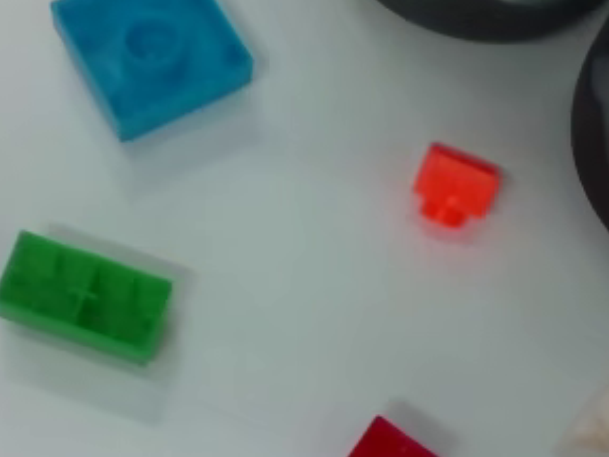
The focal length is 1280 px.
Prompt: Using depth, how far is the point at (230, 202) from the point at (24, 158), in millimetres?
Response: 44 millimetres.

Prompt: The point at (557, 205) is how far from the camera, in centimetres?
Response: 28 centimetres.

